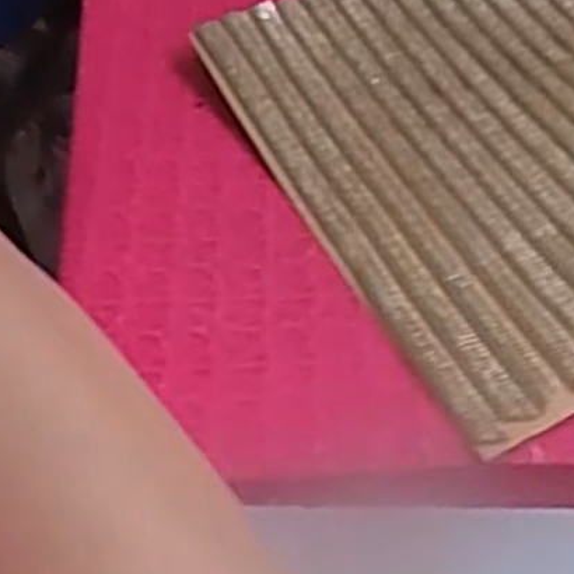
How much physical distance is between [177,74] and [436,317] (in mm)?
158

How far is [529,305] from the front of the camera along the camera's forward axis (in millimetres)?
359

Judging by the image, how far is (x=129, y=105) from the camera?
433 millimetres

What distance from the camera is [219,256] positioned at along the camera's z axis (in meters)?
0.385

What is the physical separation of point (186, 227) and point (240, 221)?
2.0 centimetres

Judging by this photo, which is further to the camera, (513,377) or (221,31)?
(221,31)

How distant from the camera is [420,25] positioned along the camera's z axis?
1.455 ft

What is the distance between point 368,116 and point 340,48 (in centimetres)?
3.6

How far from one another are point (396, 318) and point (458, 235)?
42mm

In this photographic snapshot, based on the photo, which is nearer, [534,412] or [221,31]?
[534,412]

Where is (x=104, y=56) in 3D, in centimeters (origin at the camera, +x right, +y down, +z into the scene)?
(-7.8, -9.8, 45.2)

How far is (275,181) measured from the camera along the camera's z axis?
40.3cm

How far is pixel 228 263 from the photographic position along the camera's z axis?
38.2cm

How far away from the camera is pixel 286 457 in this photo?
33.5cm

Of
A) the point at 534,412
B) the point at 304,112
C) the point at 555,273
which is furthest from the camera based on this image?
the point at 304,112

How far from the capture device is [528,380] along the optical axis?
1.112 ft

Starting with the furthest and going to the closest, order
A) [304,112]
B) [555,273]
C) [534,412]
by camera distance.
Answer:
[304,112] > [555,273] > [534,412]

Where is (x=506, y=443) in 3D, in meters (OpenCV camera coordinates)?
(0.066, 0.046, 0.329)

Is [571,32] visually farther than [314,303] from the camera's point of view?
Yes

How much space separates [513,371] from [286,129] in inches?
5.20

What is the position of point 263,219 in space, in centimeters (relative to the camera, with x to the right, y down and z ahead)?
(-0.8, -2.5, 39.3)

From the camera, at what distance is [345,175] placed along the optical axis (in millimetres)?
400

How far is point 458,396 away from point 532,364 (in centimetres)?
2.6
